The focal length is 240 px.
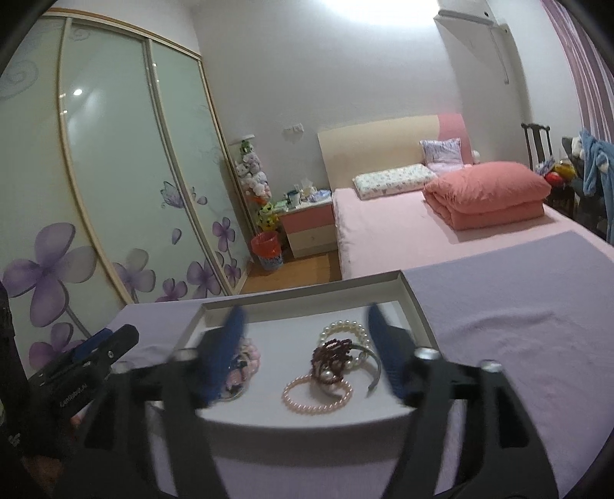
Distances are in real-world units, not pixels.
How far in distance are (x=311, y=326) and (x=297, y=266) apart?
5.652 feet

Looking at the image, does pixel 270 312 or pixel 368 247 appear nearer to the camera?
pixel 270 312

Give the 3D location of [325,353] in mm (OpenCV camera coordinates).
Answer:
(20, 110, 235)

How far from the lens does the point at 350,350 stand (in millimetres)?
254

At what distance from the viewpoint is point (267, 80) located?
175.1 centimetres

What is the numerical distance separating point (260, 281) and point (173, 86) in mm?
1788

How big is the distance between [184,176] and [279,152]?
0.986 m

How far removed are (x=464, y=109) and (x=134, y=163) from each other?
2758mm

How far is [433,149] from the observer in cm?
173.2

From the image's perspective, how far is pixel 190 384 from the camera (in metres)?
0.061

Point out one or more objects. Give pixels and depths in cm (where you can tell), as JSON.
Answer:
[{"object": "silver cuff", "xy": [376, 372], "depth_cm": 21.5}, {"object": "dark red bead bracelet", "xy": [332, 355]}, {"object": "pink pearl bracelet", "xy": [307, 399]}, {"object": "tray", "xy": [307, 292], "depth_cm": 34.0}, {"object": "white pearl bracelet", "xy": [344, 328]}]

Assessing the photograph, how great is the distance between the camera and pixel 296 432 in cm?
15.9

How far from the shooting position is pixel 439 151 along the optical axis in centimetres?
171.5

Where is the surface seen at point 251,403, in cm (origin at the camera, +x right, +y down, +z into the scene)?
(-6.0, 16.8, 21.5)

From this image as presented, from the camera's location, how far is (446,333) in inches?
9.01

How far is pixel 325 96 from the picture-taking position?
1.793 m

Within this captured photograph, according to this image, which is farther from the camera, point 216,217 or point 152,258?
point 216,217

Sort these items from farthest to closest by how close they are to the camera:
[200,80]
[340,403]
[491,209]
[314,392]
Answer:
[200,80] → [491,209] → [314,392] → [340,403]
